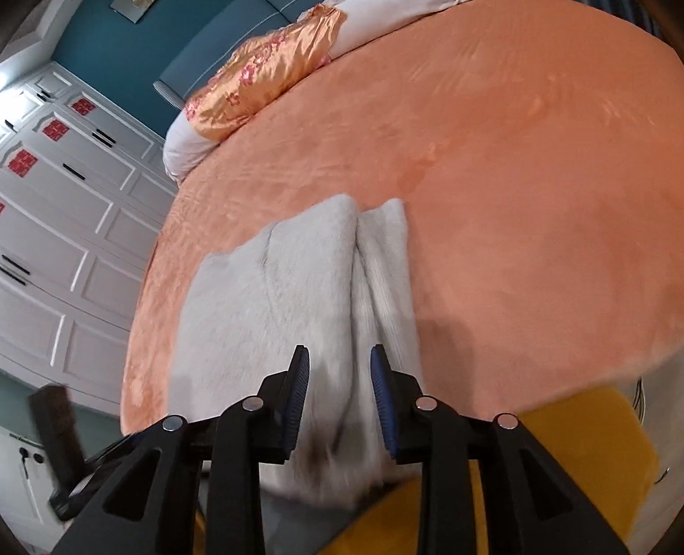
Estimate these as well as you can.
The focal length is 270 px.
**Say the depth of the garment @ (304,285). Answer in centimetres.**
Depth: 20 cm.

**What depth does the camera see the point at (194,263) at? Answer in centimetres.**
Close to 52 cm.

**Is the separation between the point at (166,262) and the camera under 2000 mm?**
yes

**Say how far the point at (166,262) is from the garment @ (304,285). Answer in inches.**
26 in

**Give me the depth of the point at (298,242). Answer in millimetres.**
I'd estimate 234 mm.

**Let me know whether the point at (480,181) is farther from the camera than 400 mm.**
no

